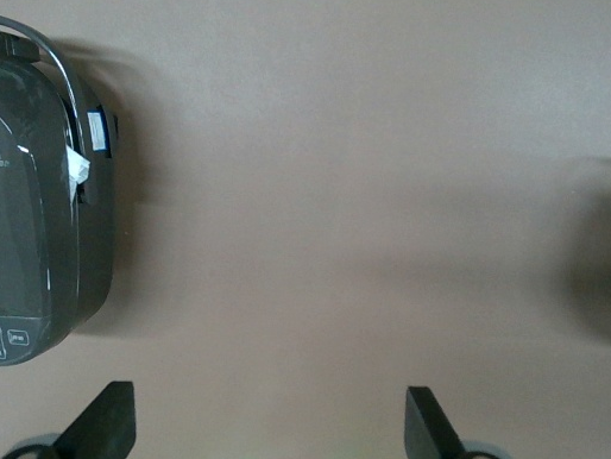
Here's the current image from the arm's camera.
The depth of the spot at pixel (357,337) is 26.7 in.
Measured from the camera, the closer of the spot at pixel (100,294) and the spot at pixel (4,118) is the spot at pixel (4,118).
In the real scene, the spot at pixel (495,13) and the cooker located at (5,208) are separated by 23.7 in, point to point.
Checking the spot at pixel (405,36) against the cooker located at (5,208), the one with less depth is the cooker located at (5,208).
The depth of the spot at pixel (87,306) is 22.4 in.
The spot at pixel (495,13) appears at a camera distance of 22.7 in.
